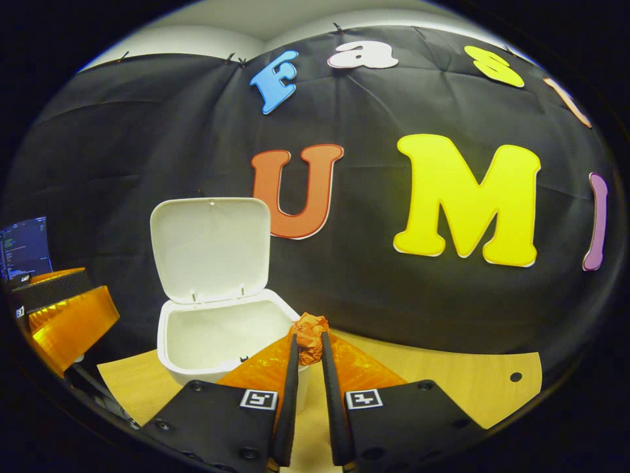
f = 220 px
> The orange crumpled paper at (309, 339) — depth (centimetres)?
12.8 centimetres
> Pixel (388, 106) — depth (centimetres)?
45.0 centimetres
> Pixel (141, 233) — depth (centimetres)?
63.1 centimetres
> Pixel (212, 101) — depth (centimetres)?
73.7 centimetres
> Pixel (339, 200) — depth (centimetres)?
56.3 centimetres
